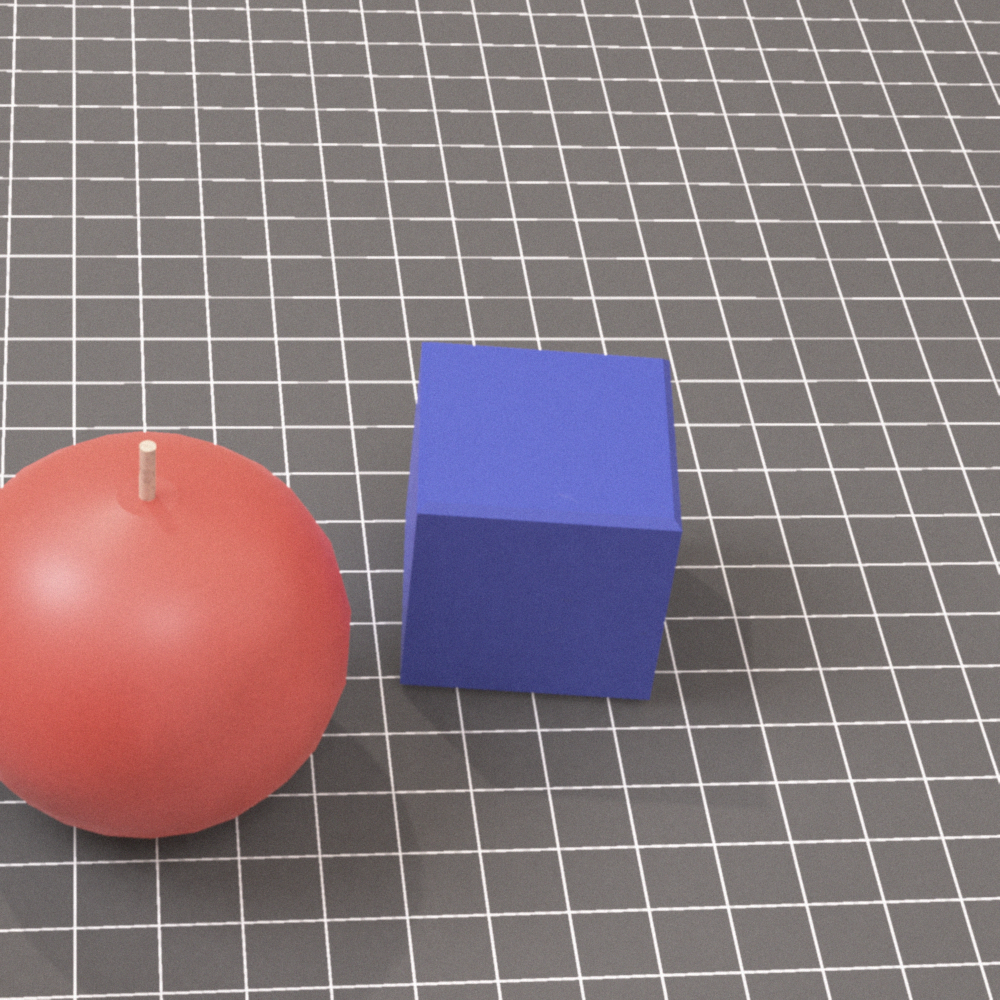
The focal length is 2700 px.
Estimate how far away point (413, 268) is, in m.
0.55
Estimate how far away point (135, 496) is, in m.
0.41
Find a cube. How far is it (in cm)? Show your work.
Position in the image: (539, 521)
Opposite edges: (532, 692), (554, 351)
Size in the image = √((554 − 532)² + (692 − 351)²) = 342 px
Physical size ≈ 5.9 cm
Distance from the camera = focal length × physical size / size in the image = 2700 × 5.9 / 342 = 46.6 cm
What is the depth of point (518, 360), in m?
0.47
